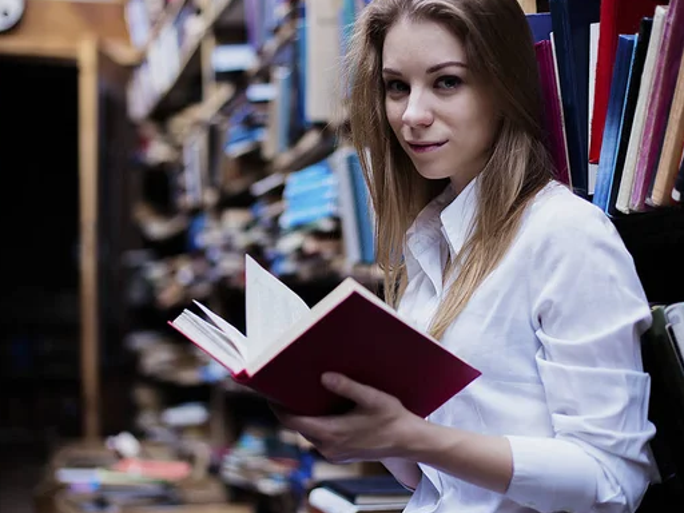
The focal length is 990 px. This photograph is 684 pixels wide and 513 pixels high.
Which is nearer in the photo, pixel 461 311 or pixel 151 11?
pixel 461 311

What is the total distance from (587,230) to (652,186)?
0.13m

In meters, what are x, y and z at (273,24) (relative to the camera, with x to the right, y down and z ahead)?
(-0.20, -0.69, 2.96)

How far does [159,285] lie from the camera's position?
201 inches

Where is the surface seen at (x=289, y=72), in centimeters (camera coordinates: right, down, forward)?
(-15, -51, 278)

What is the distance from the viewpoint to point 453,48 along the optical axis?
115 cm

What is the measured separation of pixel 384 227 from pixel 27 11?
15.4 ft

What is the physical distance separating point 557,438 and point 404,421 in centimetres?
17

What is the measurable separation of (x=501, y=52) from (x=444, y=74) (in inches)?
2.7

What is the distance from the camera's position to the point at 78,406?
22.1 ft

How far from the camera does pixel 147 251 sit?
5601mm

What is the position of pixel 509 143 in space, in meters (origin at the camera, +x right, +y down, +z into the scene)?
(0.20, -0.13, 1.18)

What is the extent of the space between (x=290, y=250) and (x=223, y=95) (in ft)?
4.24

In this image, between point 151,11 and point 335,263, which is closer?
point 335,263

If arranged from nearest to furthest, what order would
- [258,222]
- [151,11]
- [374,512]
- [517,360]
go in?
[517,360]
[374,512]
[258,222]
[151,11]

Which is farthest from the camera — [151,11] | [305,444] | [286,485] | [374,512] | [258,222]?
[151,11]

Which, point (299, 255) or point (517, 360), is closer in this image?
point (517, 360)

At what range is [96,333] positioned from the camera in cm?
513

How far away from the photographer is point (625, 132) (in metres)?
1.18

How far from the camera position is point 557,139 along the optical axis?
4.25 feet

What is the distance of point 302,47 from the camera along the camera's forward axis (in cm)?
256

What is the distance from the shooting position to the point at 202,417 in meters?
4.37

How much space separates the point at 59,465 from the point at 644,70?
10.1ft
